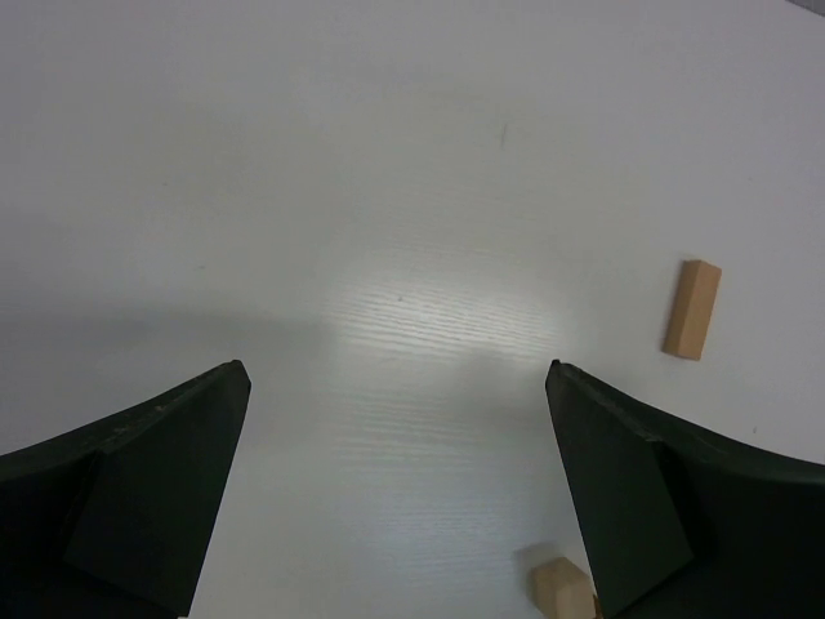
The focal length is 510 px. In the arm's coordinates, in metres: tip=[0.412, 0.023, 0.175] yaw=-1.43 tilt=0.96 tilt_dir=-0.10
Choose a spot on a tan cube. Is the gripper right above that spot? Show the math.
Tan cube: pixel (562, 592)
Spot straight below the gripper: (320, 353)
Error right in the picture ≈ 0.155 m
Error up in the picture ≈ -0.160 m
Picture right, in the arm's axes = (cos(yaw), sin(yaw)) = (cos(-1.43), sin(-1.43)) = (0.140, -0.990)
Picture up, in the arm's axes = (-sin(yaw), cos(yaw)) = (0.990, 0.140)
Move = error right * picture right + error up * picture up = 0.155 * (0.140, -0.990) + (-0.160) * (0.990, 0.140) = (-0.137, -0.176) m
Target = tip + move = (0.412, 0.023) + (-0.137, -0.176) = (0.275, -0.153) m
Distance to move = sqrt((-0.137)^2 + (-0.176)^2) = 0.223 m
Lined up (within 0.02 m)? 0.223 >= 0.02, so no
